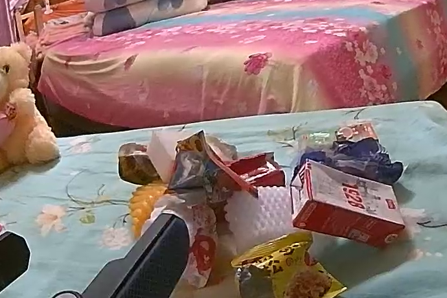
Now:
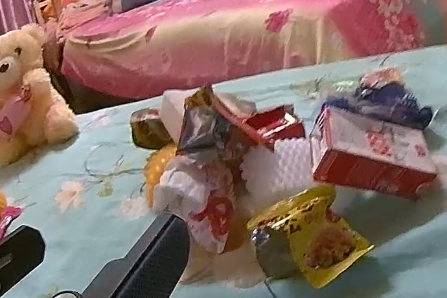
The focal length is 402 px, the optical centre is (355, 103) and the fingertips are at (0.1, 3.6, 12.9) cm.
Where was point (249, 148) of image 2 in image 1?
[233, 192]
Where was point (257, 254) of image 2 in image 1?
[240, 290]
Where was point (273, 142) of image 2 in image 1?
[256, 189]
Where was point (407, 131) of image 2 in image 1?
[379, 185]
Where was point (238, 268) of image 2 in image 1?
out of view
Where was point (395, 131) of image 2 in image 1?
[368, 185]
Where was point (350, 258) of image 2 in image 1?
out of view
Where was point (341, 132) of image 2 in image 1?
[320, 184]
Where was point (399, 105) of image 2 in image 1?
[372, 160]
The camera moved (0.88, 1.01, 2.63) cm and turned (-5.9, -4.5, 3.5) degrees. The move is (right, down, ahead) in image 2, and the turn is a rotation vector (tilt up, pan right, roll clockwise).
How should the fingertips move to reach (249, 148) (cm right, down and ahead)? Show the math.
Match in image 1: (233, 192)
Lens distortion: too large to triangulate
Estimated depth ≈ 27.5 cm
Right of the camera ≈ -7.5 cm
Down from the camera ≈ 3.1 cm
From the fingertips = (right, down, depth) - fingertips = (-7.5, 3.1, 27.5) - (0.1, 3.6, 12.9) = (-7.6, -0.5, 14.6) cm
Between the fingers? no
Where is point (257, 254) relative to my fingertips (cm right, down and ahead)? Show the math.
Match in image 1: (240, 290)
Lens distortion: too large to triangulate
Estimated depth ≈ 22.0 cm
Right of the camera ≈ -5.8 cm
Down from the camera ≈ 8.9 cm
From the fingertips = (right, down, depth) - fingertips = (-5.8, 8.9, 22.0) - (0.1, 3.6, 12.9) = (-5.9, 5.3, 9.1) cm
Between the fingers? no
